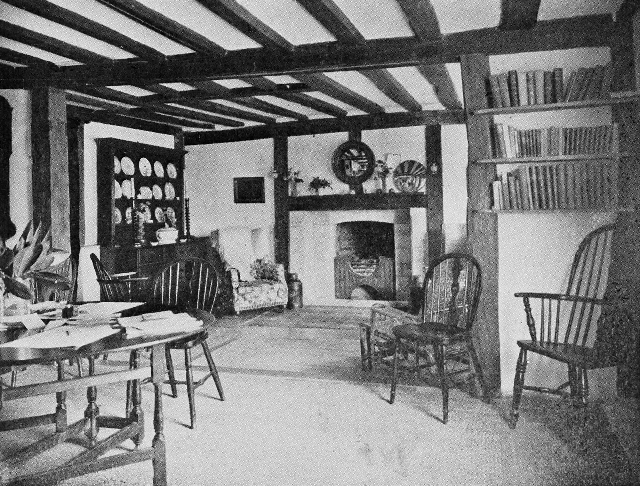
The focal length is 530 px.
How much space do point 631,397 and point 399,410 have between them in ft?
4.50

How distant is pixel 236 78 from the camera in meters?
4.60

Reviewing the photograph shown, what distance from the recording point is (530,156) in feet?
10.8

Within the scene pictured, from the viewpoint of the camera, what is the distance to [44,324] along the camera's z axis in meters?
2.32

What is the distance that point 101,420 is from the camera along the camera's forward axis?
2803mm

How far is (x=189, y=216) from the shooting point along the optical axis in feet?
27.2

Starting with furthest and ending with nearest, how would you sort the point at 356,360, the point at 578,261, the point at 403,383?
the point at 356,360 > the point at 403,383 > the point at 578,261

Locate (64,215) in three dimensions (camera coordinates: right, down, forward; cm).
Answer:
(-237, -26, 492)

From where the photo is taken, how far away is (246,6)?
3549mm

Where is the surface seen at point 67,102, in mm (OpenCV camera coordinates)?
(-2903, -1613, 6098)

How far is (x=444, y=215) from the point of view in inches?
275

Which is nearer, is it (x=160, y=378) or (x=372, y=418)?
(x=160, y=378)

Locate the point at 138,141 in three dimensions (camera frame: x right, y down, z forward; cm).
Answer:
(-249, -140, 729)

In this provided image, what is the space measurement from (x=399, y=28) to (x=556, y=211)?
180 centimetres

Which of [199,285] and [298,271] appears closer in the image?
[199,285]

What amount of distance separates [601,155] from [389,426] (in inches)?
78.2

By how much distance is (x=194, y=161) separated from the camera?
8.32 meters

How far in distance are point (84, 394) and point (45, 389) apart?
5.94 feet

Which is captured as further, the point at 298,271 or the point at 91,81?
the point at 298,271

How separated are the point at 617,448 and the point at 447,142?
4.94 metres

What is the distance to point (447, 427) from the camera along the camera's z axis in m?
2.98

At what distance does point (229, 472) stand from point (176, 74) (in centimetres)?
323

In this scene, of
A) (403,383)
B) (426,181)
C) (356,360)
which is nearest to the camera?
(403,383)
